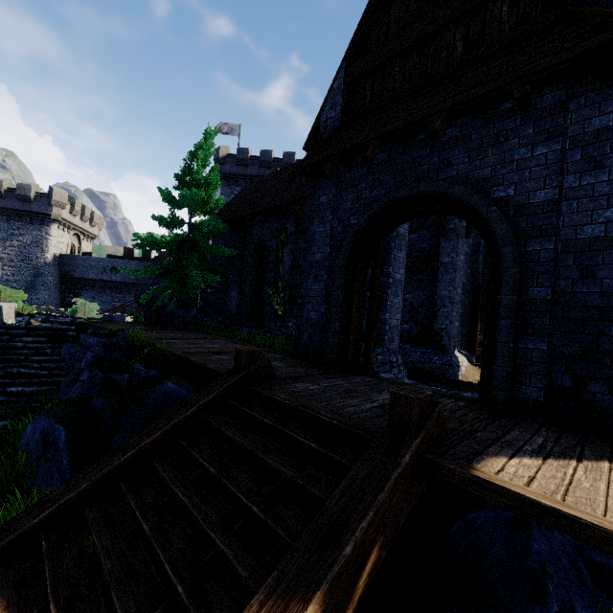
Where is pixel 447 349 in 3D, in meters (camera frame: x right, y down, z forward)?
(6.15, 1.85, 13.34)

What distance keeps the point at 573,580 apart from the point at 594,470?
1066mm

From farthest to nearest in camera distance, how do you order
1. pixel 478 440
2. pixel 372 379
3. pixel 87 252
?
pixel 87 252 → pixel 372 379 → pixel 478 440

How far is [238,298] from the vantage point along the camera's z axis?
15.9 metres

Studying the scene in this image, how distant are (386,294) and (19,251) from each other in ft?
133

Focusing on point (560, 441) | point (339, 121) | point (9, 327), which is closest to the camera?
point (560, 441)

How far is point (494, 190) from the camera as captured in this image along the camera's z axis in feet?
16.6

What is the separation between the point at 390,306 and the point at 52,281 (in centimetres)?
3866

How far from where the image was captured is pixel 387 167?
21.7 ft

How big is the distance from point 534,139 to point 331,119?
482cm

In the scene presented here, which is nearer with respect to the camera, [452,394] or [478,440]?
[478,440]

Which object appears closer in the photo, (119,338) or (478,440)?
(478,440)

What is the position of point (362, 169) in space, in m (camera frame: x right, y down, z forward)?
(1.30, -3.18, 7.09)

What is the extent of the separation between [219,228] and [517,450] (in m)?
13.8

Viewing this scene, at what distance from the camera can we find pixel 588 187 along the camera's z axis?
4.20 meters

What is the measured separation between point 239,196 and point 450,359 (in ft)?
47.3

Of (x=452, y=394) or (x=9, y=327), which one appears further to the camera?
(x=9, y=327)

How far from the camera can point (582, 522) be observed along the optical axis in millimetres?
2070

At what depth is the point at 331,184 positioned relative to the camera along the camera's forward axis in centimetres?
769

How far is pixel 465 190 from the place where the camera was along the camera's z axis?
5.15 meters

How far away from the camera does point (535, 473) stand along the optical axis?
277 centimetres

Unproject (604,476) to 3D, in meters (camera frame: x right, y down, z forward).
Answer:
(2.75, 1.57, 2.83)

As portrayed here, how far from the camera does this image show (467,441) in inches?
134
